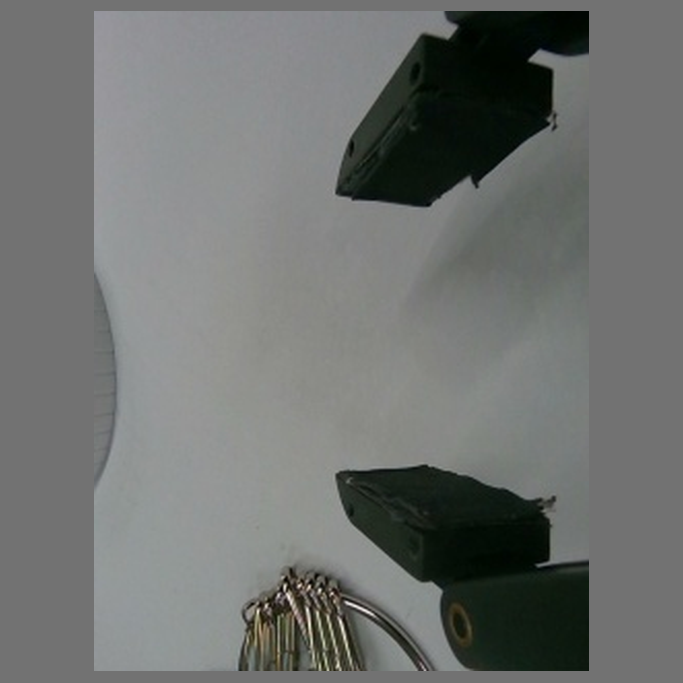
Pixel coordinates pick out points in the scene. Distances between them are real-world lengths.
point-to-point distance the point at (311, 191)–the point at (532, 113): 3.7 inches
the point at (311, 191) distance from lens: 6.1 inches
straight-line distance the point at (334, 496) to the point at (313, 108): 5.2 inches
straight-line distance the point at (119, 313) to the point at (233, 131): 4.0 inches
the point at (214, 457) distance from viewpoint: 7.2 inches
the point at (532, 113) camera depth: 2.8 inches
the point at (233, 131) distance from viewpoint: 6.9 inches
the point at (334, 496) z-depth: 6.0 inches
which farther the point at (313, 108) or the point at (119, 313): the point at (119, 313)
